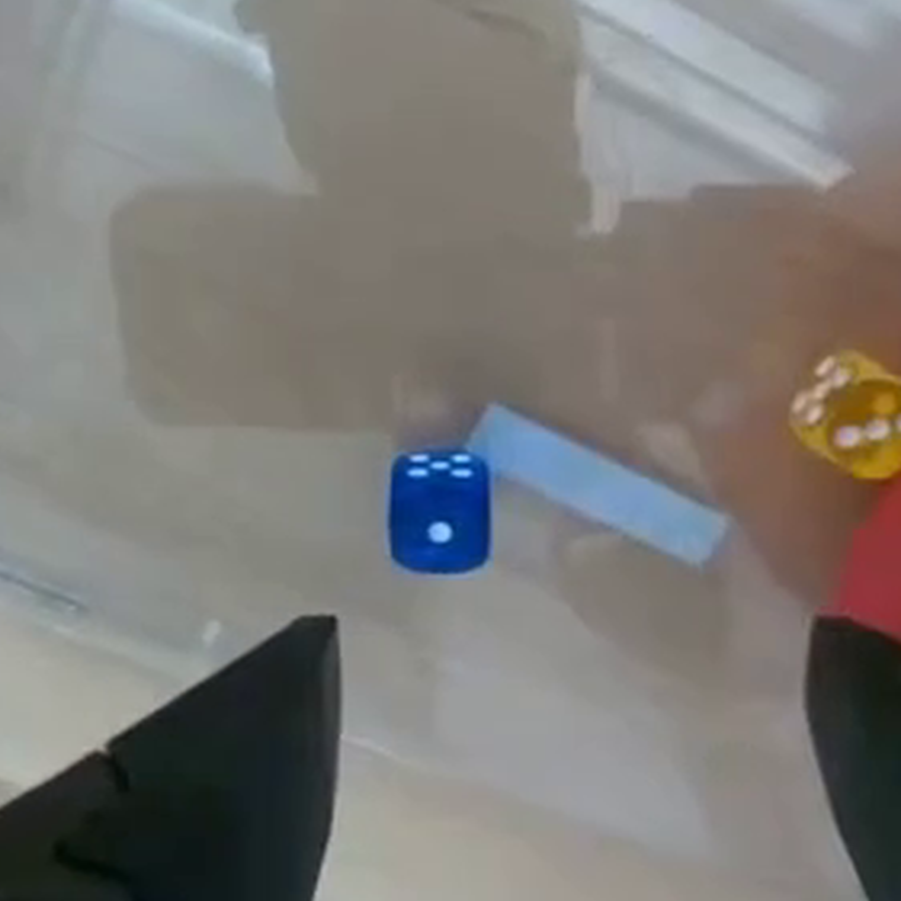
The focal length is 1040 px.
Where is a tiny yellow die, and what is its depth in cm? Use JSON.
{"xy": [860, 408], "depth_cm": 15.0}
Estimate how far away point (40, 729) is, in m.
0.17
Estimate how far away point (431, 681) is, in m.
0.17
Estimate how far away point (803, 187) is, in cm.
14.4
